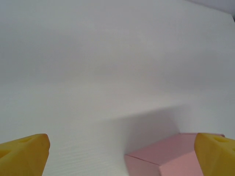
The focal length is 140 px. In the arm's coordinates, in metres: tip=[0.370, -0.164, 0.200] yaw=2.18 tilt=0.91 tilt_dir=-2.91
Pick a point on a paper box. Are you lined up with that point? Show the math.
Paper box: at (172, 157)
Where the gripper would land if lowered straight down: (74, 142)
Gap right in the image ≈ 0.122 m
Gap up in the image ≈ -0.021 m
Image right, in the arm's axes = (cos(yaw), sin(yaw)) = (cos(2.18), sin(2.18)) = (-0.572, 0.820)
Image up, in the arm's axes = (-sin(yaw), cos(yaw)) = (-0.820, -0.572)
Move = gap right × image right + gap up × image up = 0.122 × (-0.572, 0.820) + (-0.021) × (-0.820, -0.572) = (-0.053, 0.112) m
New position = tip + move = (0.370, -0.164) + (-0.053, 0.112) = (0.317, -0.052) m
Distance to move = √((-0.053)² + 0.112²) = 0.124 m
Lined up (within 0.02 m)? 0.124 ≥ 0.02, so no
